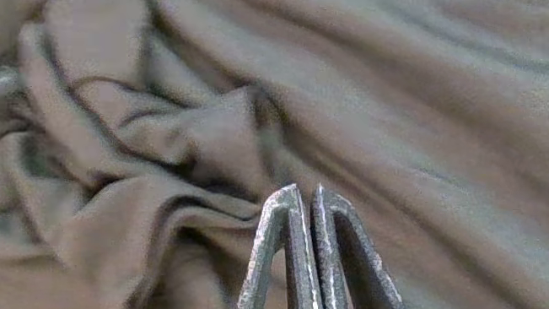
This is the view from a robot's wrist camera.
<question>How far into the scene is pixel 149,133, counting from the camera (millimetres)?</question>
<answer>roughly 187 mm</answer>
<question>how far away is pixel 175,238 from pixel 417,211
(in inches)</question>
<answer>roughly 3.1 in</answer>
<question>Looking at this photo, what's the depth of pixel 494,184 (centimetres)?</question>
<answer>roughly 17.4 cm</answer>
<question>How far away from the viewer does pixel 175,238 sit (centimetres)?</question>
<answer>roughly 18.0 cm</answer>
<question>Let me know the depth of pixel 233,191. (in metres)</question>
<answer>roughly 0.178 m</answer>
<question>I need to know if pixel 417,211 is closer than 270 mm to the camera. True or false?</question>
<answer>true</answer>
